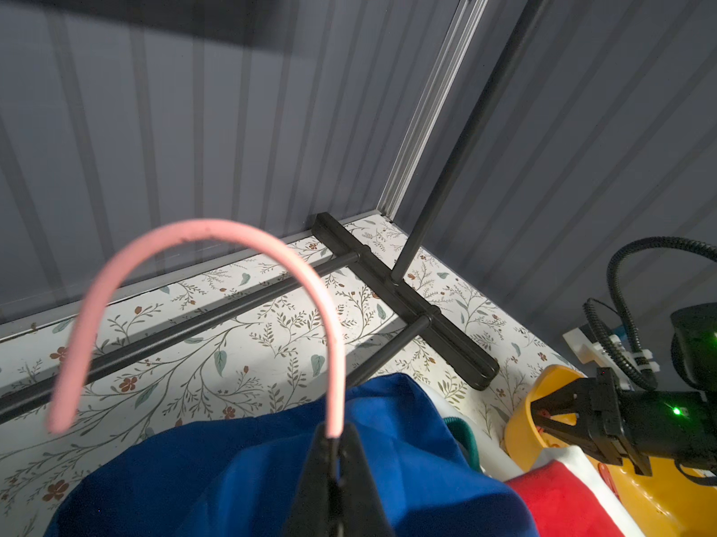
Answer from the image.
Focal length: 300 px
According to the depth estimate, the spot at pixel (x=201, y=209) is 16.2 inches from the camera.
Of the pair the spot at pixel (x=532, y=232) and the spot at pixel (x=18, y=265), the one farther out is the spot at pixel (x=532, y=232).
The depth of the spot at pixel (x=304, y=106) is 17.3 inches.
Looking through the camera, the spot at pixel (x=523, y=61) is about 21.4 inches away.
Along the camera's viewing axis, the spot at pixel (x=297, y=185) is 20.8 inches out.
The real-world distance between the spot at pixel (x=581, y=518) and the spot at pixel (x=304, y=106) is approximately 19.0 inches.
